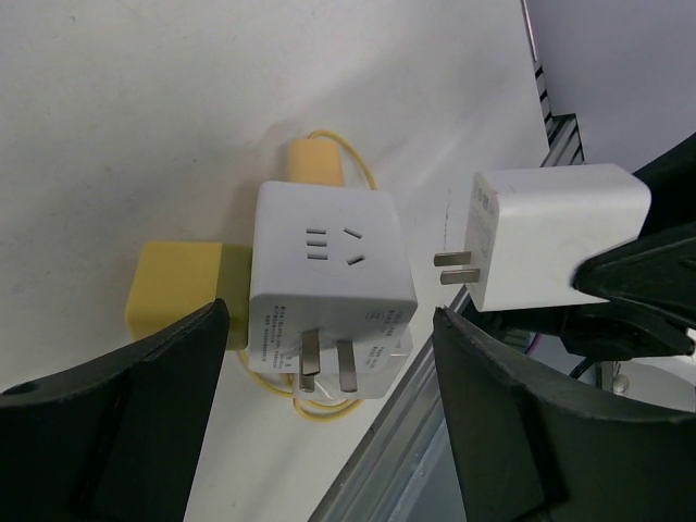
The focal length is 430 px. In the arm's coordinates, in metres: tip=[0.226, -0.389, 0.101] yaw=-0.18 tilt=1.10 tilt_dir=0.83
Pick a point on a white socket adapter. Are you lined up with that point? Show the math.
White socket adapter: at (332, 282)
Going straight down, the gripper lands at: (323, 313)
Gap right in the image ≈ 0.002 m
Gap up in the image ≈ 0.012 m
Image right, in the arm's axes = (cos(yaw), sin(yaw)) = (cos(-0.18), sin(-0.18)) = (0.984, -0.179)
Image up, in the arm's axes = (-sin(yaw), cos(yaw)) = (0.179, 0.984)
Move = gap right × image right + gap up × image up = 0.002 × (0.984, -0.179) + 0.012 × (0.179, 0.984) = (0.004, 0.011) m
New position = tip + move = (0.226, -0.389) + (0.004, 0.011) = (0.230, -0.378) m
Length of the move = √(0.004² + 0.011²) = 0.012 m
Lined up (within 0.02 m)? 0.012 < 0.02, so yes
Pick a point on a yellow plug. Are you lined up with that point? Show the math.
Yellow plug: at (179, 276)
Going straight down, the gripper lands at: (323, 313)
Gap right in the image ≈ -0.028 m
Gap up in the image ≈ 0.011 m
Image right, in the arm's axes = (cos(yaw), sin(yaw)) = (cos(-0.18), sin(-0.18)) = (0.984, -0.179)
Image up, in the arm's axes = (-sin(yaw), cos(yaw)) = (0.179, 0.984)
Move = gap right × image right + gap up × image up = -0.028 × (0.984, -0.179) + 0.011 × (0.179, 0.984) = (-0.026, 0.016) m
New position = tip + move = (0.226, -0.389) + (-0.026, 0.016) = (0.200, -0.373) m
Length of the move = √((-0.026)² + 0.016²) = 0.031 m
Lined up (within 0.02 m)? 0.031 ≥ 0.02, so no
